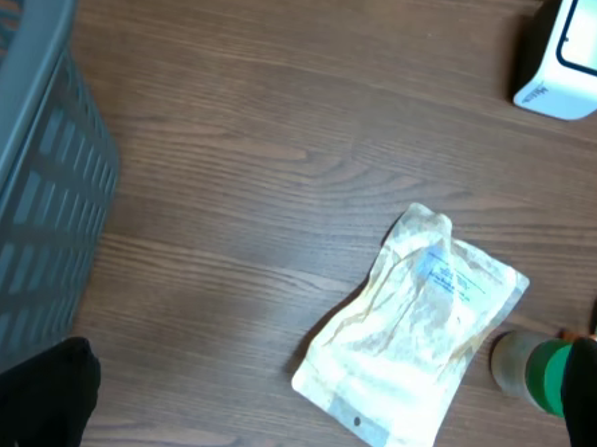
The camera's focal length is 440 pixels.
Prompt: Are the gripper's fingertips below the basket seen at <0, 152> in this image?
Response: yes

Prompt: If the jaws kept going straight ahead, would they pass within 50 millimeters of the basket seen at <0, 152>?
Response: no

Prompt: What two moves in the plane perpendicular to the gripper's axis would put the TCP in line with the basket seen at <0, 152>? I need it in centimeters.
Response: 11.2 to the left, 2.2 up

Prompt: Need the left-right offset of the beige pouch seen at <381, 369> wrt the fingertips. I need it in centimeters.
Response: 6.7 to the right

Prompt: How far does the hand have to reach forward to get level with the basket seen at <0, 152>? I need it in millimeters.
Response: 79

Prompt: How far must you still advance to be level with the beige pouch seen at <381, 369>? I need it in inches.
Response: 9.1

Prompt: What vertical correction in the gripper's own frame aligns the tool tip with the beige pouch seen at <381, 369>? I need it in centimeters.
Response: 24.3 down

